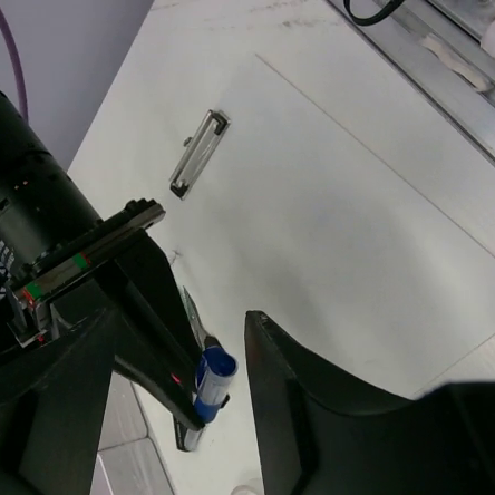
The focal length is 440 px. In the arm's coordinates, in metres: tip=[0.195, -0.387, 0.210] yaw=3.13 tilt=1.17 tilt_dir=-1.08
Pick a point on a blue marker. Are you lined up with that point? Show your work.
Blue marker: at (216, 372)
Where the gripper would land if lowered vertically: (425, 306)
Gap right in the image ≈ 0.002 m
Gap up in the image ≈ -0.020 m
Image right, in the arm's axes = (cos(yaw), sin(yaw)) = (cos(3.13), sin(3.13)) = (-1.000, 0.012)
Image up, in the arm's axes = (-sin(yaw), cos(yaw)) = (-0.012, -1.000)
Move = gap right * image right + gap up * image up = 0.002 * (-1.000, 0.012) + (-0.020) * (-0.012, -1.000) = (-0.002, 0.020) m
Target = tip + move = (0.195, -0.387) + (-0.002, 0.020) = (0.193, -0.367) m
Length of the move = sqrt((-0.002)^2 + 0.020^2) = 0.02010 m
Lined up (within 0.02 m)? 0.02010 >= 0.02, so no
